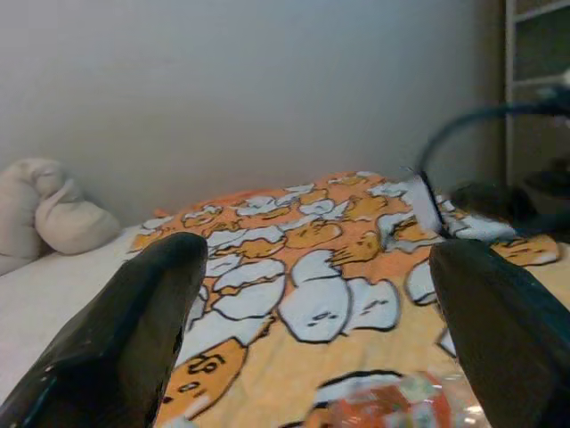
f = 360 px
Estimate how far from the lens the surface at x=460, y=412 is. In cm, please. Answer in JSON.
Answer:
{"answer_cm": 33.9}
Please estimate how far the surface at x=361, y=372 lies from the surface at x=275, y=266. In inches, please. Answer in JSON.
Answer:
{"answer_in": 13.5}
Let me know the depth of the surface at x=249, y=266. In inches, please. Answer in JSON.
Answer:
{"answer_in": 29.6}
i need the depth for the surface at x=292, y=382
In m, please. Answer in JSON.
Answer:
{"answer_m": 0.414}
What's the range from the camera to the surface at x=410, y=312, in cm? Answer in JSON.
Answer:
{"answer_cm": 48.8}
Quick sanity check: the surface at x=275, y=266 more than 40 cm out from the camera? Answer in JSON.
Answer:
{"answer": true}
